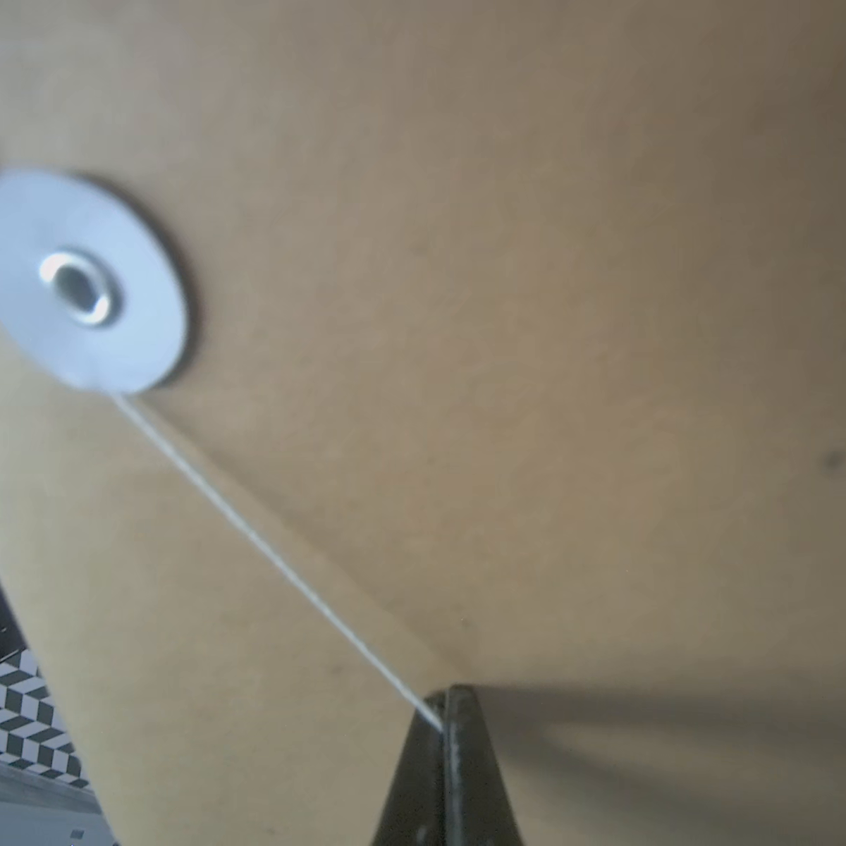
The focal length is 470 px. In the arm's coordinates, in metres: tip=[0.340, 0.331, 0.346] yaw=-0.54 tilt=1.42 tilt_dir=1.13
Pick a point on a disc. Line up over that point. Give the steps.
Disc: at (80, 283)
Where the gripper would land: (435, 713)
Offset right in the picture ≈ -0.001 m
Offset up in the picture ≈ 0.018 m
Picture right, in the arm's axes = (cos(yaw), sin(yaw)) = (cos(-0.54), sin(-0.54)) = (0.858, -0.514)
Picture up, in the arm's axes = (-sin(yaw), cos(yaw)) = (0.514, 0.858)
Move = offset right × picture right + offset up × picture up = -0.001 × (0.858, -0.514) + 0.018 × (0.514, 0.858) = (0.008, 0.016) m
New position = tip + move = (0.340, 0.331) + (0.008, 0.016) = (0.348, 0.347) m
Distance to move = √(0.008² + 0.016²) = 0.018 m
Already lined up (within 0.02 m)? 0.018 < 0.02, so yes
